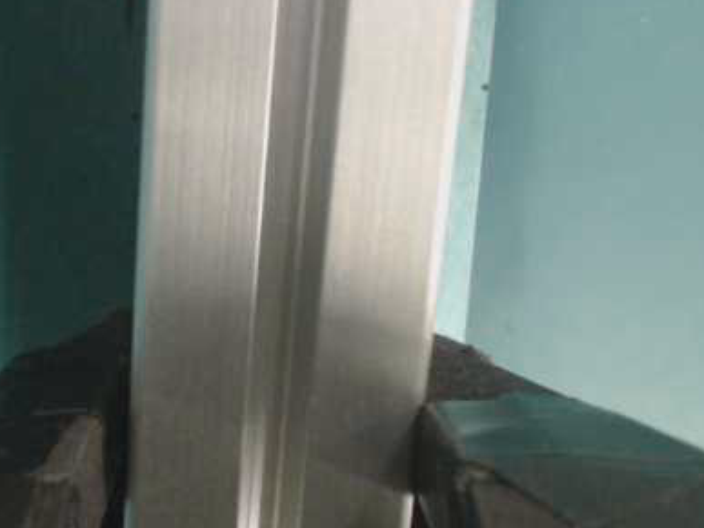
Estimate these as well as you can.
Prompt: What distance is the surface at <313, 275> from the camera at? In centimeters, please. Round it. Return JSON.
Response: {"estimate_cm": 11}

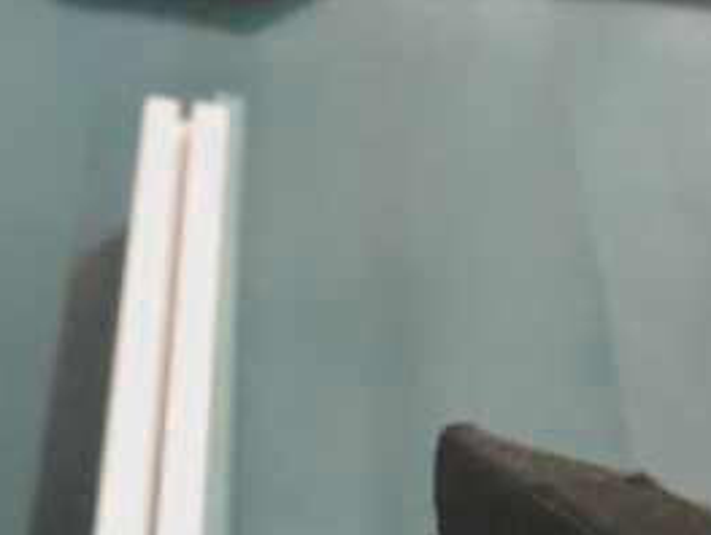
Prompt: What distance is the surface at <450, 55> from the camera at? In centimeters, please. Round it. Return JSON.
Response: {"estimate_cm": 72}

